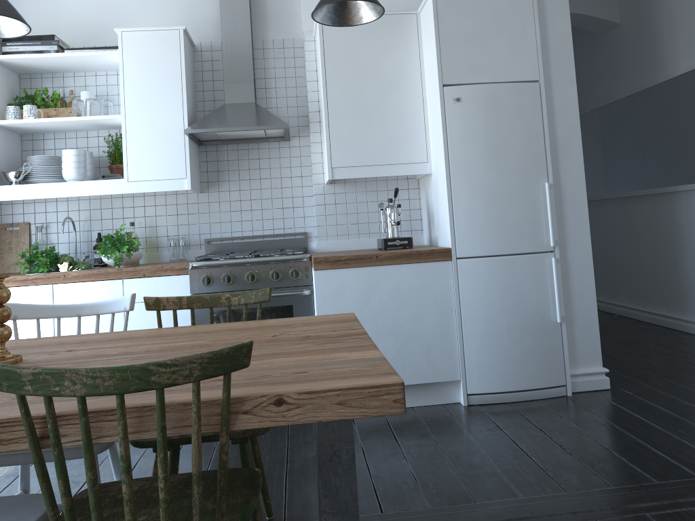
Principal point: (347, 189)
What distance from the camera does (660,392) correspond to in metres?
3.33

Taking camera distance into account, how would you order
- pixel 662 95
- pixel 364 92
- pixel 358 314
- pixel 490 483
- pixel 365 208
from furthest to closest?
pixel 662 95
pixel 365 208
pixel 364 92
pixel 358 314
pixel 490 483

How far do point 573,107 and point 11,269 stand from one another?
3711 millimetres

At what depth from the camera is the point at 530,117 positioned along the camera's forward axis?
3.46m

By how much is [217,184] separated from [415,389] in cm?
188

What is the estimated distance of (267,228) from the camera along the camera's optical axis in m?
4.13

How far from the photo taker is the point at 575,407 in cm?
317

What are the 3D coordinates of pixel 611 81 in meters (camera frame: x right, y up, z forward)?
(2.55, 1.04, 5.78)

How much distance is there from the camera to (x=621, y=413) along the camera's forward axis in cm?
303

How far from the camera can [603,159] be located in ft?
19.6

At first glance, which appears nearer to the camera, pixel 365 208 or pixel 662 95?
pixel 365 208

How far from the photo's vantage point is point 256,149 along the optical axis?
416 cm

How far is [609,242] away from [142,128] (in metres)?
4.61

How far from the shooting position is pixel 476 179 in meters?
3.39

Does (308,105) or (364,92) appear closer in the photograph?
(364,92)

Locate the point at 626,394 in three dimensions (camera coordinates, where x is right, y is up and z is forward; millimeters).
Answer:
(1555, -1146, 3336)

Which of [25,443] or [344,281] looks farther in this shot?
[344,281]

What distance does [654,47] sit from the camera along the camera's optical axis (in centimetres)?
507

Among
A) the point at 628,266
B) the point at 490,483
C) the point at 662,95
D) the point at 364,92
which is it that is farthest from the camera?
the point at 628,266

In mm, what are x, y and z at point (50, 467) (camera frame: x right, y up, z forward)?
(-1392, -1306, 2801)

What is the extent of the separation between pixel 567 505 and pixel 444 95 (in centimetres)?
213

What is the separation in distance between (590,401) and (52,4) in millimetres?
4224

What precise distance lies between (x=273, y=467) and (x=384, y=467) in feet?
1.62
